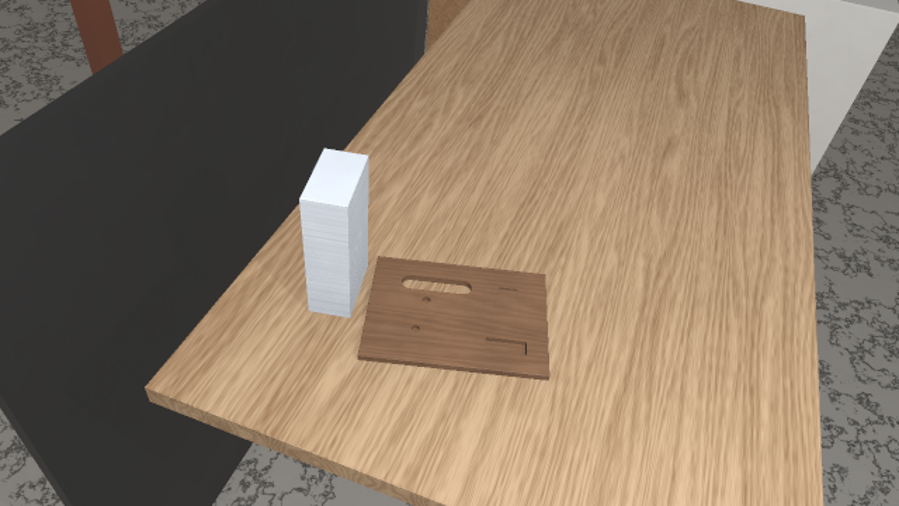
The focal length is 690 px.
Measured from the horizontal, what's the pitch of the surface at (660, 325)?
0°
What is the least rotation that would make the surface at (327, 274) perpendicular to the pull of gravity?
90°
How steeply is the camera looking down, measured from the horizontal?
44°
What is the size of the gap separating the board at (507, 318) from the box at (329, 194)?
1.1cm
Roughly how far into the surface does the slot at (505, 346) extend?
0.6cm
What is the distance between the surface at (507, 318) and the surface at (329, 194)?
26.5cm
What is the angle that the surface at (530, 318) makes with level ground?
0°
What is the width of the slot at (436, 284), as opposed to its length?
2.2cm
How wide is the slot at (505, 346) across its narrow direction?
1.9cm
